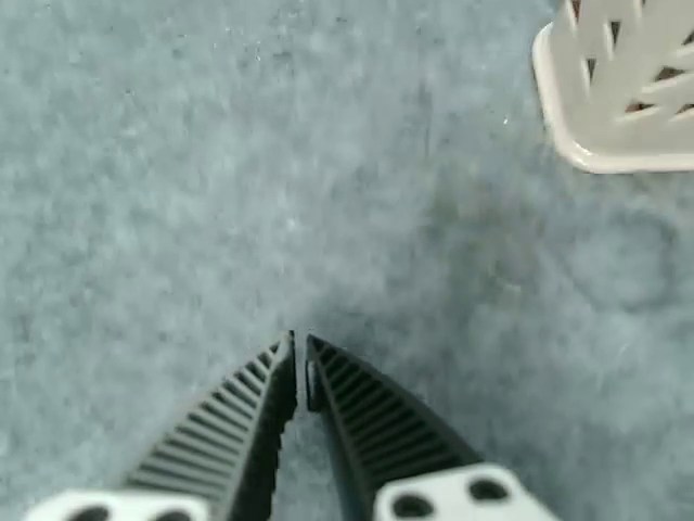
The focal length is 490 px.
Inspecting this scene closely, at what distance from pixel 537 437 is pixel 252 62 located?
16.8 centimetres

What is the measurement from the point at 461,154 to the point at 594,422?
0.098 meters

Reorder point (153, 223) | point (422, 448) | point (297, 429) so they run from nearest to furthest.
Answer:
point (422, 448) → point (297, 429) → point (153, 223)

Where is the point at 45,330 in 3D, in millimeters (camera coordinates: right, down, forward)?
(-99, 22, 162)

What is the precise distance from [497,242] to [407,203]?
34mm

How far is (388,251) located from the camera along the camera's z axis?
16.7 cm

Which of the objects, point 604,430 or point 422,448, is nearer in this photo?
point 422,448

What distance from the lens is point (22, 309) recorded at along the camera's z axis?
16.5cm

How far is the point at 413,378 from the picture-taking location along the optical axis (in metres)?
0.154

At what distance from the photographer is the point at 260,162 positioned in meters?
0.179

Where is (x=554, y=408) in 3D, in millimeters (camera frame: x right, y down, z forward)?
(64, 44, 150)

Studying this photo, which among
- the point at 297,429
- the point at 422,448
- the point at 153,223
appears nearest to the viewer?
the point at 422,448

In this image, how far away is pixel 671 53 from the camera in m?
0.136

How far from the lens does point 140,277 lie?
0.167 meters

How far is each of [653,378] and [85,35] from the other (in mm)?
244

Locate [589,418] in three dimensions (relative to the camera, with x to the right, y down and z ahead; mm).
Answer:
(74, 47, 149)

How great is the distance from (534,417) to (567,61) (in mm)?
126

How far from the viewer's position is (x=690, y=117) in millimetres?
154

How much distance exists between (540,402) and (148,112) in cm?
17.2

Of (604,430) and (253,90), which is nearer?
(604,430)

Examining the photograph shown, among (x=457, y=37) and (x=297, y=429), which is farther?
(x=457, y=37)

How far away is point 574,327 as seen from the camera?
0.158 meters

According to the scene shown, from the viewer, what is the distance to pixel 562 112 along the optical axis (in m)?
0.183
